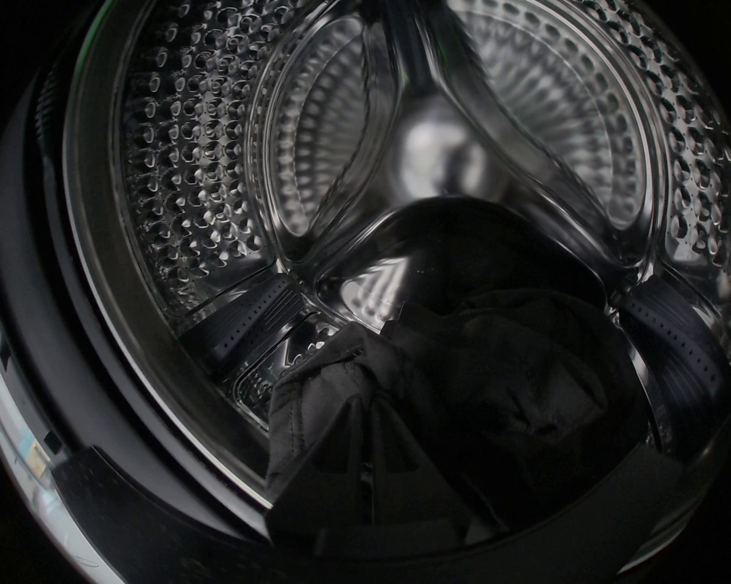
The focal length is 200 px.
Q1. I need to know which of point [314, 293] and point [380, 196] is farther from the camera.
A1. Point [314, 293]

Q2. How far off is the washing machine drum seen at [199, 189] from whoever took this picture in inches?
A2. 7.0 inches

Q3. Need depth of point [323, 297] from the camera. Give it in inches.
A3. 12.0 inches

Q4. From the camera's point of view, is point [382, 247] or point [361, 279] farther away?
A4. Point [361, 279]

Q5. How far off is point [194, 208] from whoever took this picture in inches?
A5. 7.1 inches

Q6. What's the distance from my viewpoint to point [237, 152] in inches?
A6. 8.0 inches

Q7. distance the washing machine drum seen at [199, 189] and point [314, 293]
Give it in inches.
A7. 8.5 inches

